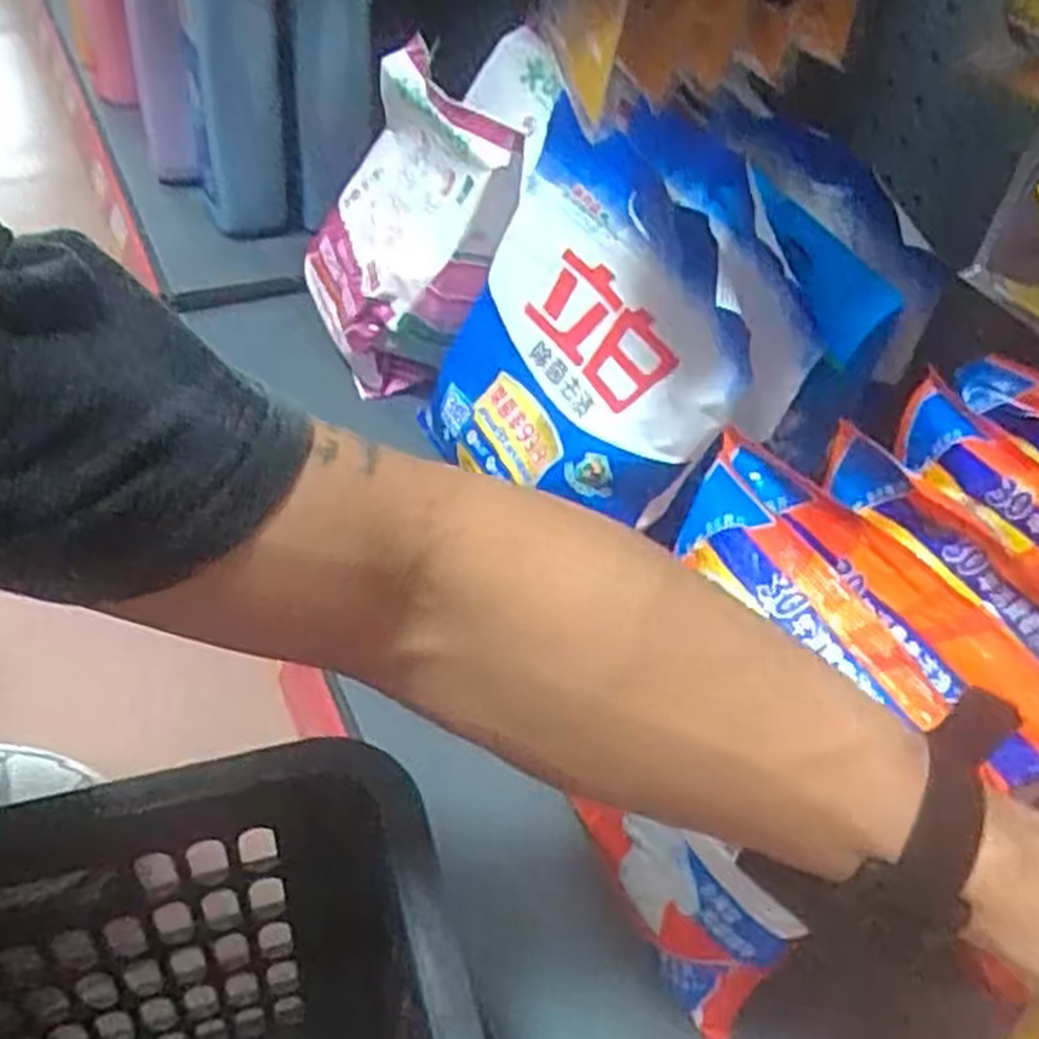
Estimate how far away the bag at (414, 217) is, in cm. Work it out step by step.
Edge pixels: (475, 109), (360, 395)
Actual span ≈ 22.1 cm
Span in pixels = √((475 − 360)² + (395 − 109)²) = 308 px
Focal length ≈ 1000 px
Distance = focal length × actual span ÷ span in pixels = 1000 × 22.1 ÷ 308 = 71.8 cm
